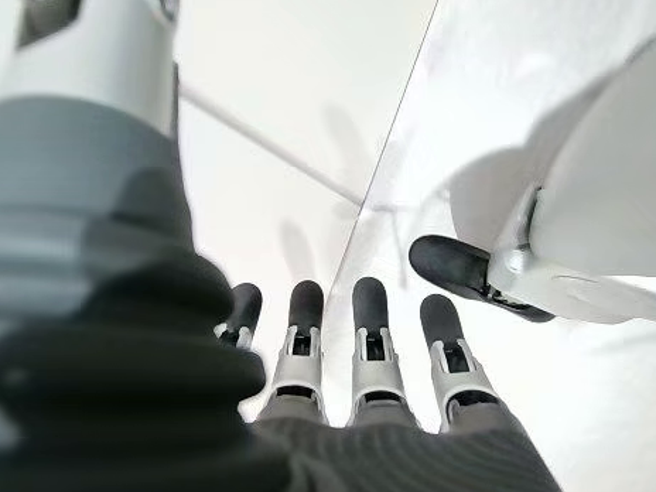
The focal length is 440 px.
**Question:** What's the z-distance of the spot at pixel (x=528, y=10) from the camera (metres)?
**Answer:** 0.520 m

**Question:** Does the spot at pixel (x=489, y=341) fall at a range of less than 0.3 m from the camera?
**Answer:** no

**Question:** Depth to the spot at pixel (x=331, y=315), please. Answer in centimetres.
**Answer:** 55.4 cm

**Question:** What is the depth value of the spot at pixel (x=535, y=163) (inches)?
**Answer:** 20.1 in

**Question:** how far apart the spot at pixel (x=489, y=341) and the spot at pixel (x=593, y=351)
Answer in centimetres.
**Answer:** 10.0 cm

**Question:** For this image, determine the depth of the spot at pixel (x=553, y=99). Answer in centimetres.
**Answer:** 50.9 cm

